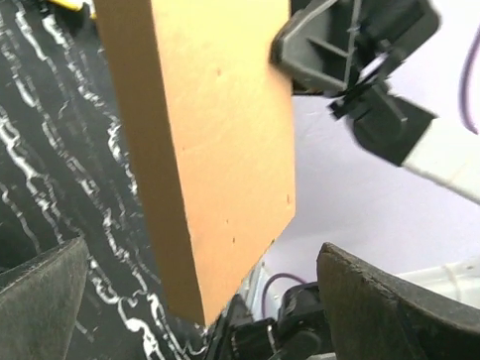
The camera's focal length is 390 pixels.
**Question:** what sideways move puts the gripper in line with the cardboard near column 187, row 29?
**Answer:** left: 0.2 inches

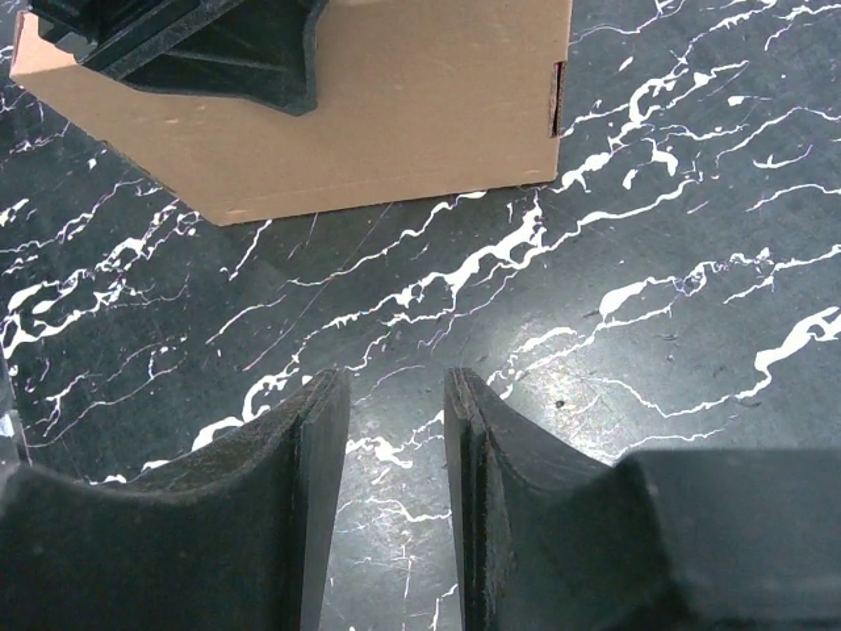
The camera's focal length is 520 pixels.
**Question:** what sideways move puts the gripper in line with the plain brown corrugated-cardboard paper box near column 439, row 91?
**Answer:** right: 0.7 inches

